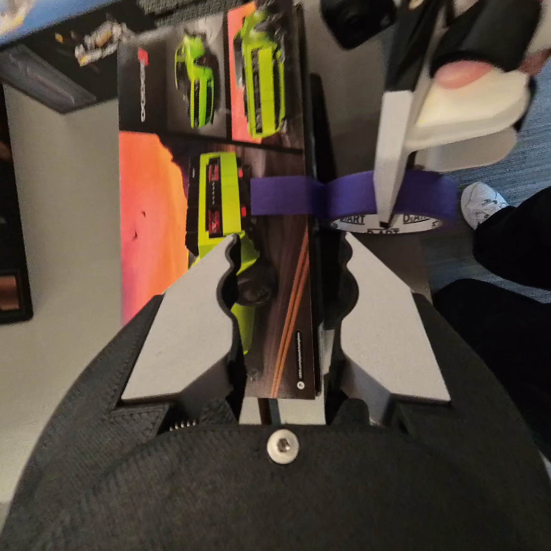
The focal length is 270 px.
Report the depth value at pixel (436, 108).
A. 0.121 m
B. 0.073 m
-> A
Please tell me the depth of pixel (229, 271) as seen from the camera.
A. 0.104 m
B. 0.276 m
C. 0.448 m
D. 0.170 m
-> A
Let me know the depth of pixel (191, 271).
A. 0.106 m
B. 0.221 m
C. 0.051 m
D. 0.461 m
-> A
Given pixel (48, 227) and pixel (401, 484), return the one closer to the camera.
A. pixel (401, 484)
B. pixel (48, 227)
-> A
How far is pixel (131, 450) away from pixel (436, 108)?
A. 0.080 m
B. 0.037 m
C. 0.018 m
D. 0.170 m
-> D
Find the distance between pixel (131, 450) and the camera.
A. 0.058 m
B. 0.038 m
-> A
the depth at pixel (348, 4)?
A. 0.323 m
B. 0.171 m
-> B
